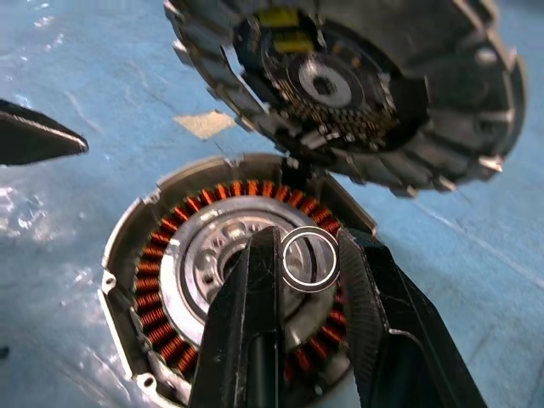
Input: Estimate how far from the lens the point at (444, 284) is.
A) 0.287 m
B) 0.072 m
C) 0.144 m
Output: C)
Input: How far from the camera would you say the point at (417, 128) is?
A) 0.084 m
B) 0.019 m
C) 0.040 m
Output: A)
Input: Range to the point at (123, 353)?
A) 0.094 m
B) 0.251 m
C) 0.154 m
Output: A)
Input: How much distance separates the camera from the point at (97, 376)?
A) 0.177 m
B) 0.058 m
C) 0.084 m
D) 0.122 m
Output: D)
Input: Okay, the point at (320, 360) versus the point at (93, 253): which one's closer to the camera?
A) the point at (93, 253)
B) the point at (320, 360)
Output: B)
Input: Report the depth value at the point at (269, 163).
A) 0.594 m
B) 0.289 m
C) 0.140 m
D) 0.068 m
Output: C)
